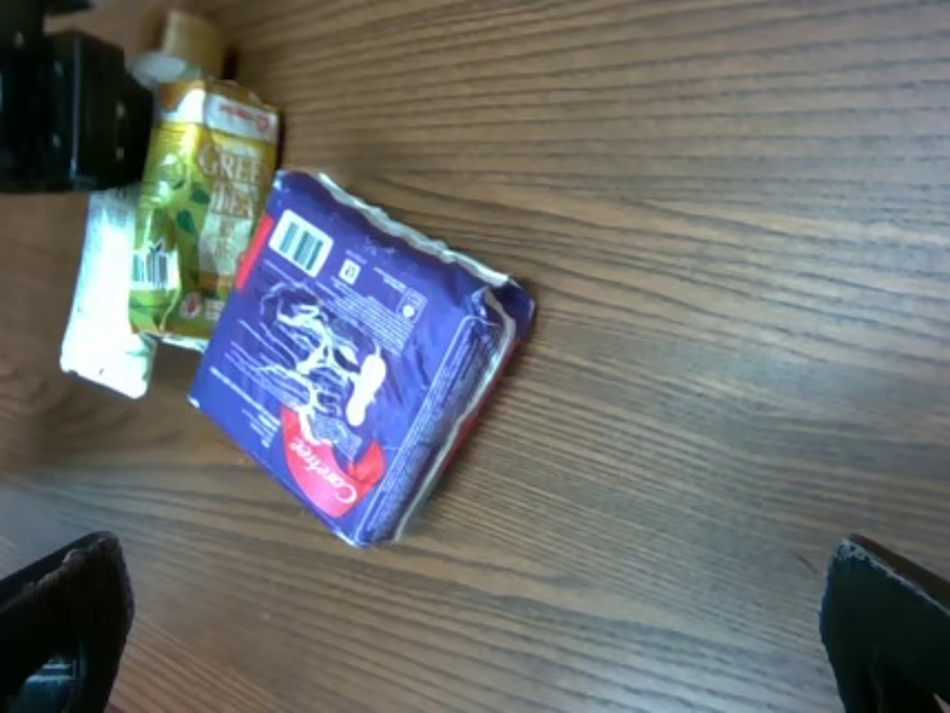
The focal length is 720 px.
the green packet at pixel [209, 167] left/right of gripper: left
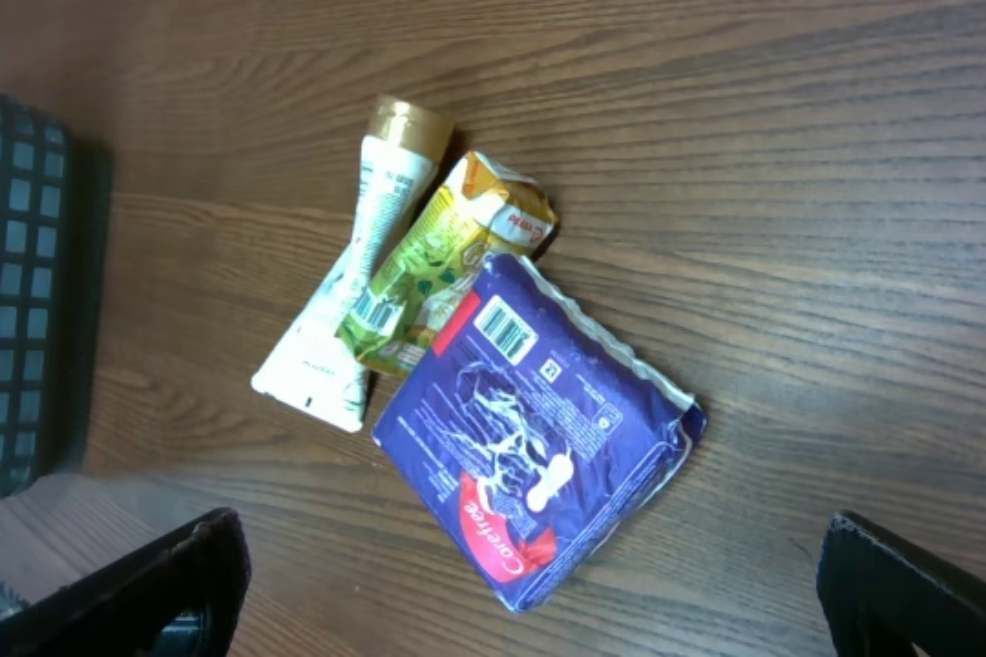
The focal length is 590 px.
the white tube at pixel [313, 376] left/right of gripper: left
